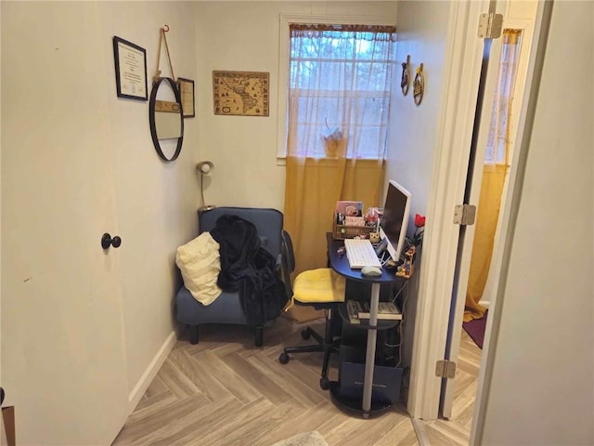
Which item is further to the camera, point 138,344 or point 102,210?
point 138,344

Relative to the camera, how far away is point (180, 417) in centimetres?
206

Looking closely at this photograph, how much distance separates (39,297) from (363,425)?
1.61 meters

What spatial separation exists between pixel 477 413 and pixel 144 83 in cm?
204

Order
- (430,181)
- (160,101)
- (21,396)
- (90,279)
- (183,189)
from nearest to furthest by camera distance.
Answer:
(21,396) → (90,279) → (430,181) → (160,101) → (183,189)

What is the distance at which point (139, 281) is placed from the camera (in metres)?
2.12

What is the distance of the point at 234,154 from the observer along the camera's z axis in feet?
10.5

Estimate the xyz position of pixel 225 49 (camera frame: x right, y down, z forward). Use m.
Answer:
(-0.54, -1.32, 3.01)

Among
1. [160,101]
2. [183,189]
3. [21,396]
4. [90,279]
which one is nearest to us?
[21,396]

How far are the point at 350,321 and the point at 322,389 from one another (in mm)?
559

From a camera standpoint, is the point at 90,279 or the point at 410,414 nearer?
the point at 90,279

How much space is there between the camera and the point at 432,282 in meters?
1.89

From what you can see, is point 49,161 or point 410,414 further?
point 410,414

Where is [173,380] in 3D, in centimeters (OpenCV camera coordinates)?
(-73, 93, 234)

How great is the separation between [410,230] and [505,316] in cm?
125

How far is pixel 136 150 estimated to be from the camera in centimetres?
201

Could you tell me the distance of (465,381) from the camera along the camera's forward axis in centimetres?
238

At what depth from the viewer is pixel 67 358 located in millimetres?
1408

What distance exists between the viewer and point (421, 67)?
2.15 meters

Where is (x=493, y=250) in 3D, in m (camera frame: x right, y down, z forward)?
(1.53, 0.21, 3.07)

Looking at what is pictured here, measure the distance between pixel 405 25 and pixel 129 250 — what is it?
2.24 meters

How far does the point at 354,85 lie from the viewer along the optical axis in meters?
2.99

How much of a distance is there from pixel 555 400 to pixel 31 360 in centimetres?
141
